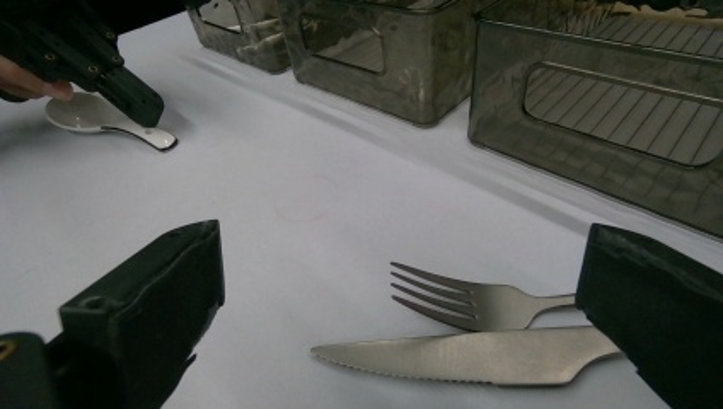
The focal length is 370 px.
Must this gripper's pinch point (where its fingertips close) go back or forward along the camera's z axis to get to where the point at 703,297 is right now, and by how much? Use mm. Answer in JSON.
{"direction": "back", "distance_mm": 53}

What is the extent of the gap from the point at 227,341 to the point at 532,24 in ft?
0.88

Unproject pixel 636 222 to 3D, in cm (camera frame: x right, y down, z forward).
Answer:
(13.3, 0.8, 17.7)

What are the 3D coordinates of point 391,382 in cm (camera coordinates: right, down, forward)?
(1.2, 6.9, 14.3)

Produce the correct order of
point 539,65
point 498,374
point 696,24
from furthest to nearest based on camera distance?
point 696,24, point 539,65, point 498,374

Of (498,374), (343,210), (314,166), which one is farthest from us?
(314,166)

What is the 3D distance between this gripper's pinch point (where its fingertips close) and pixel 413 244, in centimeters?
7.8

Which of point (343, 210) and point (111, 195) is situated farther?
point (111, 195)

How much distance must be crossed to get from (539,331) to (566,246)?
0.05 meters

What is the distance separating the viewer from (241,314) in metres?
0.17

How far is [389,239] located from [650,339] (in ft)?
0.42

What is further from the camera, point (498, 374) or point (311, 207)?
point (311, 207)

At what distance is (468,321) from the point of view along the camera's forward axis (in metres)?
0.15

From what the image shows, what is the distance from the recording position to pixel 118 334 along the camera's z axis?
0.173 ft

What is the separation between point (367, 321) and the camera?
16.2 centimetres

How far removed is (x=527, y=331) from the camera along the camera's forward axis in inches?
5.74

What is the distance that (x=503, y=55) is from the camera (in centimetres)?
18.6

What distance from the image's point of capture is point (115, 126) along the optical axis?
0.988 ft

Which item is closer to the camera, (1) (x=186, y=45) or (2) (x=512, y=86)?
(2) (x=512, y=86)

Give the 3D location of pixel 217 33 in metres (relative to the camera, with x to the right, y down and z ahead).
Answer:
(-0.147, -0.178, 0.380)

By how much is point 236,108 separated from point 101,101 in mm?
122

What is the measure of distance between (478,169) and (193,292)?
7.17 inches

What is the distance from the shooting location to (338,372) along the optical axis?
149mm

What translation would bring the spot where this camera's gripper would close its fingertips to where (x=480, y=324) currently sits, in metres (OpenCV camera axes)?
(0.040, 0.041, 0.040)

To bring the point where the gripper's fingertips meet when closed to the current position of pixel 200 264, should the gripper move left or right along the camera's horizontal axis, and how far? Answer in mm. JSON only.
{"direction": "left", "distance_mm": 41}

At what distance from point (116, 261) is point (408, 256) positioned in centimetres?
16.3

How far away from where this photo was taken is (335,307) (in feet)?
0.56
